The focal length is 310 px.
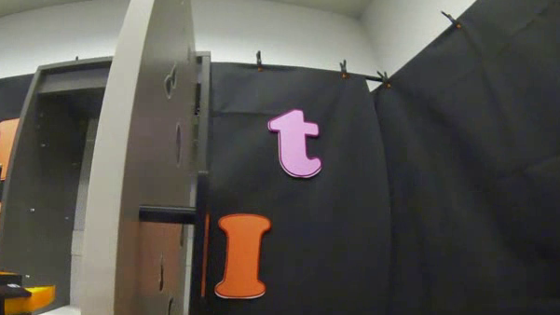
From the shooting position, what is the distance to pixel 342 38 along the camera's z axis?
208.1cm

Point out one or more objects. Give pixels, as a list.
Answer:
- cabinet door (137, 166)

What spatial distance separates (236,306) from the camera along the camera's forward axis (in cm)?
96.5

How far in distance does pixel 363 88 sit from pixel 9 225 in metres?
1.43

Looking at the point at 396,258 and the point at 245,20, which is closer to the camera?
the point at 396,258

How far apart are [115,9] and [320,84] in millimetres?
1666

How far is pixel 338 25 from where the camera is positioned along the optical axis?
2.14m

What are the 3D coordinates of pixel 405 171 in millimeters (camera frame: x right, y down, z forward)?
(509, 44, 1121)

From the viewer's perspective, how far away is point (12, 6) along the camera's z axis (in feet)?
4.95

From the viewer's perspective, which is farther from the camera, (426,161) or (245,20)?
(245,20)

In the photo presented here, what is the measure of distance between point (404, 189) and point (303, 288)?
572mm

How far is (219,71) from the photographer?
4.193 ft

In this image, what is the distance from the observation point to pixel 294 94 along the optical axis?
1.28 meters

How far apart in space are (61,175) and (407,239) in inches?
46.12

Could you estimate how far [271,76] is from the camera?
1.30 metres

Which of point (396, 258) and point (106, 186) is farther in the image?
point (396, 258)

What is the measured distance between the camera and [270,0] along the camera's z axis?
2.15 m

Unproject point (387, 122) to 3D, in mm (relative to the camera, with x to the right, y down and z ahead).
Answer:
(483, -180, 1263)
